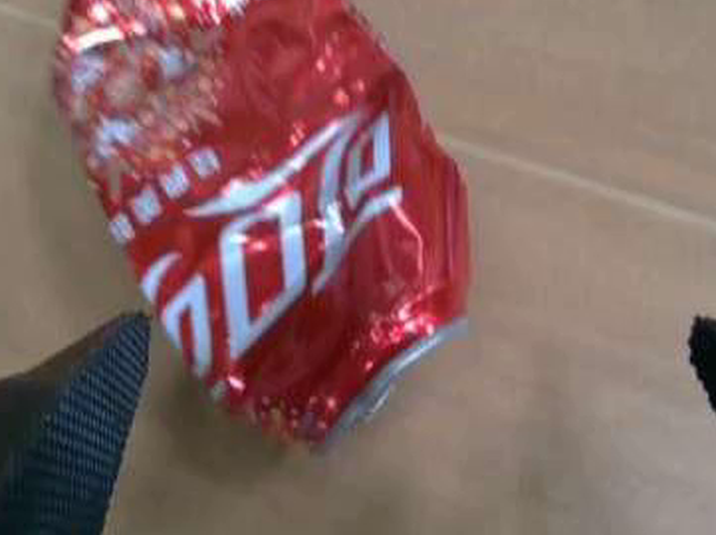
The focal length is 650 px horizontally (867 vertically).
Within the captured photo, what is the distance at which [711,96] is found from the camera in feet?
0.646

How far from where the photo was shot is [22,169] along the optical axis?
211mm

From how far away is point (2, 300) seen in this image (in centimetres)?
19.8

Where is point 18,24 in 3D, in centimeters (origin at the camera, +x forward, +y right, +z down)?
(22.7, -11.9, -6.4)

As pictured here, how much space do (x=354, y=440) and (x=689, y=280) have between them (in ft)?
0.331

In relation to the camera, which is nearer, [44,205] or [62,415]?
[62,415]

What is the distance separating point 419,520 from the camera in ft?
0.558

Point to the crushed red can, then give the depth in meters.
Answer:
(256, 177), 0.165 meters

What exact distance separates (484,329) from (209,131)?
8.7cm

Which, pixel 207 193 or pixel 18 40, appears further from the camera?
pixel 18 40

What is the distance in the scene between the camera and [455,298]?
162 millimetres

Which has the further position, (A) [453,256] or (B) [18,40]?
(B) [18,40]

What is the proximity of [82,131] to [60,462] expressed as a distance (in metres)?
0.110

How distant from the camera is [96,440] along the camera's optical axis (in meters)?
0.099

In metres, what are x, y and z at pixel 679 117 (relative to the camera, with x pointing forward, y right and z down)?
(0.196, 0.097, -0.034)

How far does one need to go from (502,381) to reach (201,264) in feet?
0.280

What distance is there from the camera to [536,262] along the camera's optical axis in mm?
187

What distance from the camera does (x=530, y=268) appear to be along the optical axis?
0.613ft
